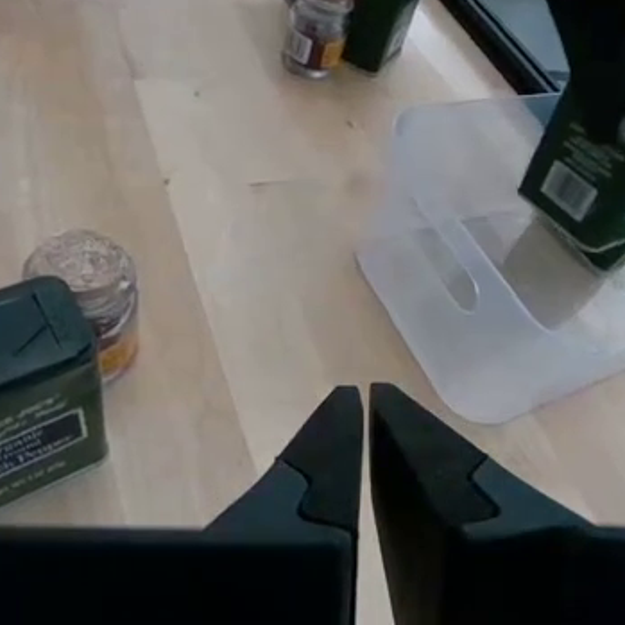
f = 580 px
- wrist cam says up or down from the gripper's centerline for the dark tin at (611, 160)?
= up
- Depth estimate for the dark tin at (611, 160), please. Measure in cm. Leave out the unit.
= 27.5
- How much do the fingers need to go left or right to get in line with the dark tin at (611, 160) in cm? Leave out the unit. Positive means left.
= -13.5
